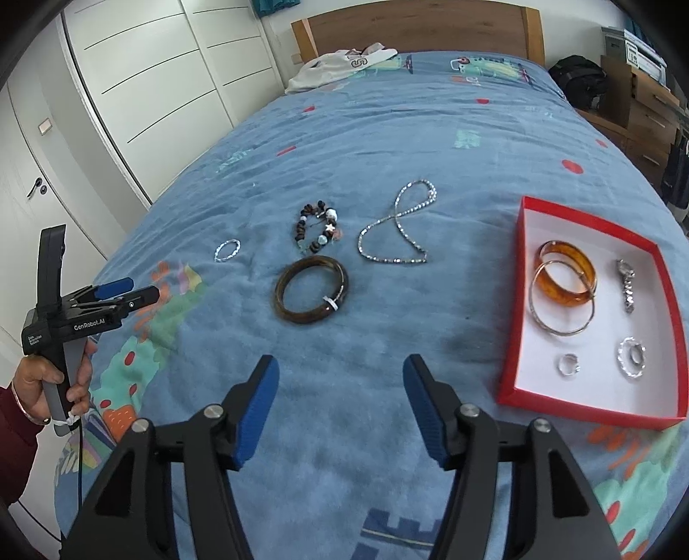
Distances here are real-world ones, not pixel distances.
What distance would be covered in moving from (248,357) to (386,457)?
149 mm

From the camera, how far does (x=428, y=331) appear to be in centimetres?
19.4

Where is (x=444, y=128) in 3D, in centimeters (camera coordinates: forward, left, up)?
(41.5, -20.2, 31.5)

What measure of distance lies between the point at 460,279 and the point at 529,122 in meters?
0.531

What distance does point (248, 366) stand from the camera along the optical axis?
224 millimetres

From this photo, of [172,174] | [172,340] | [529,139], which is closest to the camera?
[172,340]

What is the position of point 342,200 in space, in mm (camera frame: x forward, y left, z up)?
(318, -2, 112)

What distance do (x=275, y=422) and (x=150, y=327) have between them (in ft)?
0.787

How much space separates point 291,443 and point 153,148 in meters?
1.306

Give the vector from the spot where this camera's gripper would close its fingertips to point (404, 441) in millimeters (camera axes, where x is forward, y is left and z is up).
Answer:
(24, -41, -64)

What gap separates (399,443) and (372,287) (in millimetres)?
131

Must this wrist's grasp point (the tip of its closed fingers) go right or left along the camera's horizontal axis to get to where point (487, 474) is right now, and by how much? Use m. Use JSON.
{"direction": "right", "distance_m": 0.036}

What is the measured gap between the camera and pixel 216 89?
1048 millimetres

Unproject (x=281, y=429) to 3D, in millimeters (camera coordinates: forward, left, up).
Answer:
(184, 46, -109)

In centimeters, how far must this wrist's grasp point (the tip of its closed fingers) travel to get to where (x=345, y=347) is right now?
8.0

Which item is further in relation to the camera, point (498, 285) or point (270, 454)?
point (498, 285)

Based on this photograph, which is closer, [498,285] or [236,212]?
[498,285]

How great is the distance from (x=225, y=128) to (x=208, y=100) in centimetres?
21.3

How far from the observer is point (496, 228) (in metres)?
0.233

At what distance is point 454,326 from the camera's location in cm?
18.9

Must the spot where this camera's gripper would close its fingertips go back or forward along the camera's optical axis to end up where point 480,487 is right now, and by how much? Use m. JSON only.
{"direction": "back", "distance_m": 0.086}

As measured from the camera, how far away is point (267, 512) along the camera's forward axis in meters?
0.141

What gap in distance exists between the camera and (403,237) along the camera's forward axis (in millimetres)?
255

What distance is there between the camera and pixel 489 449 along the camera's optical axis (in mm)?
55

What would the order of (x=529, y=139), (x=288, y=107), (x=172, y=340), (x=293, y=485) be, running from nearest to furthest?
(x=293, y=485) < (x=172, y=340) < (x=529, y=139) < (x=288, y=107)

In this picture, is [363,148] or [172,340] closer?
[172,340]

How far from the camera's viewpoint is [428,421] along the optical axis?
0.078 m
